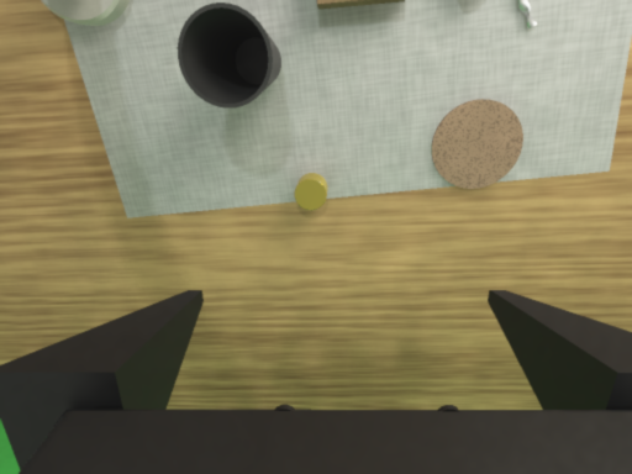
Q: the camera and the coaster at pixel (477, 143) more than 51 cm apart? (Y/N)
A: N
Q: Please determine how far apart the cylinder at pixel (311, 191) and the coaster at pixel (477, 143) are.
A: 17.2 cm
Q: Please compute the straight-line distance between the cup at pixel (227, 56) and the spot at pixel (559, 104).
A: 31.6 cm
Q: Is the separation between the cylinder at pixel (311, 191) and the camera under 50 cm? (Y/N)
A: Y
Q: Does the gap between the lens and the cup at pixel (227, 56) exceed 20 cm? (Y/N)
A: Y
